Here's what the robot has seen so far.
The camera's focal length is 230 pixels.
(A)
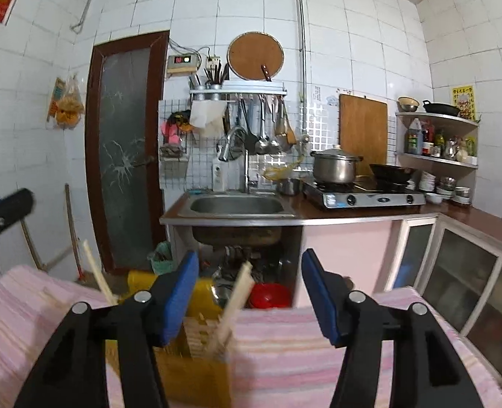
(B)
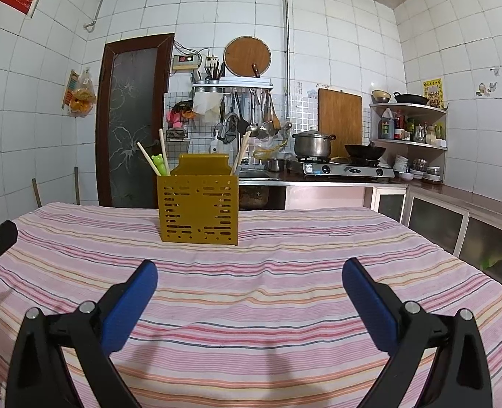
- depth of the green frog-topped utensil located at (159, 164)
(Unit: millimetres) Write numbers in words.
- Three hundred eighty-six millimetres.
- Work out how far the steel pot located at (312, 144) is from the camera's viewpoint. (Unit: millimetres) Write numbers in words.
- One thousand three hundred thirty-eight millimetres.
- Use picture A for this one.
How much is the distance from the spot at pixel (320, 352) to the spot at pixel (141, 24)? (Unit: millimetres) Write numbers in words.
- One thousand nine hundred eighty-five millimetres.
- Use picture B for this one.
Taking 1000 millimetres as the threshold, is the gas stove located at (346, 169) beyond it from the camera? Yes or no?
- Yes.
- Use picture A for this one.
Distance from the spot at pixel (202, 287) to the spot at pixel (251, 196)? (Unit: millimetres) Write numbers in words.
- One thousand ninety millimetres.
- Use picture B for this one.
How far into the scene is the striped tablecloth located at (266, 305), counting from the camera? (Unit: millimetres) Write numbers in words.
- Two hundred fifty-three millimetres.
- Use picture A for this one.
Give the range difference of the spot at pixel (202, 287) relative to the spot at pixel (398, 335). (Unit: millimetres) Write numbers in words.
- One hundred seventy-six millimetres.
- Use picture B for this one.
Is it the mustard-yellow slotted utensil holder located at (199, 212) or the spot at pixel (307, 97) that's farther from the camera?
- The spot at pixel (307, 97).
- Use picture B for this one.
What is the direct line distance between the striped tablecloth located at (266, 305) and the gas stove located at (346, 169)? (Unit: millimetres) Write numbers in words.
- One thousand two hundred thirty-nine millimetres.
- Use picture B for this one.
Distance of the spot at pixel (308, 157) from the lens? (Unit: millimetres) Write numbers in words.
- One thousand three hundred seventy-three millimetres.
